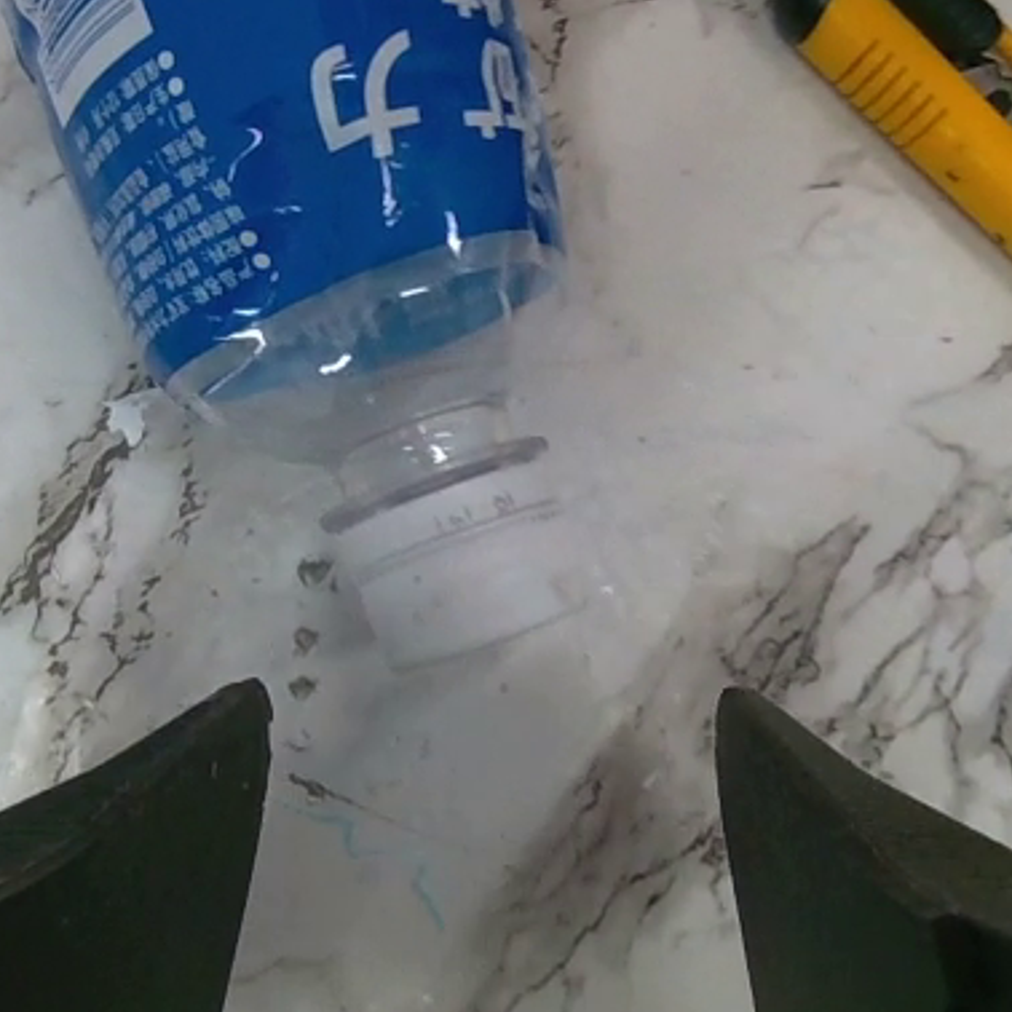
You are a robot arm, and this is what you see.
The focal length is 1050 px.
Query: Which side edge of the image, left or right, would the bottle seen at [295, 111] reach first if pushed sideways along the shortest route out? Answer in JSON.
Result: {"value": "left"}
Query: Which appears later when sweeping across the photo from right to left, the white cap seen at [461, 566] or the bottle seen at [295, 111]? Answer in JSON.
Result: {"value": "the bottle"}
